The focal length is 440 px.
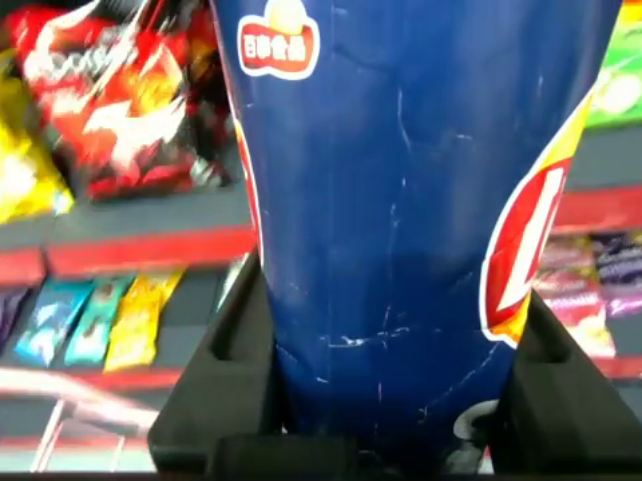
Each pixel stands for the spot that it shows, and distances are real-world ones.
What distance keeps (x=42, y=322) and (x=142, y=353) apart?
301mm

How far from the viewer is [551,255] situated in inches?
29.96

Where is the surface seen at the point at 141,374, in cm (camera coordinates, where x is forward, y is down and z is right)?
(89.4, 27.3, -36.2)

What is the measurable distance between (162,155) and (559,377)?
1.608 feet

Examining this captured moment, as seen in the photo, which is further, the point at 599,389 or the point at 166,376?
the point at 166,376

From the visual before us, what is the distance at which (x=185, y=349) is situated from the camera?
87.3cm

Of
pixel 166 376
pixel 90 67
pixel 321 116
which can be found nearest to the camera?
pixel 321 116

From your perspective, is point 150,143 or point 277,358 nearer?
point 277,358

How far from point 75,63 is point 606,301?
0.838 meters

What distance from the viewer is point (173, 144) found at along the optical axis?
0.490 m

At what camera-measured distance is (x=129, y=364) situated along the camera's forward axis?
885 millimetres

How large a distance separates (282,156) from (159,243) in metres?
0.493

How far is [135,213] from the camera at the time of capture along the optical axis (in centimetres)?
53.9

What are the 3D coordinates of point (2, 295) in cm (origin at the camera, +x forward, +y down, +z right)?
(112.1, 13.9, -79.5)

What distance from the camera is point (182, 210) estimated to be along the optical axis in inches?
20.42

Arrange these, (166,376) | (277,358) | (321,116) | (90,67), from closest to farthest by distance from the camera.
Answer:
(321,116) < (277,358) < (90,67) < (166,376)

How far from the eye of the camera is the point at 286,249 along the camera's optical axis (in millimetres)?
61

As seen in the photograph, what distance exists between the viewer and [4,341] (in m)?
1.043

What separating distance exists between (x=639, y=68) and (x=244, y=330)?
0.462 meters

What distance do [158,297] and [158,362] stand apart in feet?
0.484

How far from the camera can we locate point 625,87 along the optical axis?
0.388m

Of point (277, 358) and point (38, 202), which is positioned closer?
point (277, 358)

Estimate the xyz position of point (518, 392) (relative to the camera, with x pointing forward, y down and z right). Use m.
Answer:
(0.069, 0.025, 0.032)
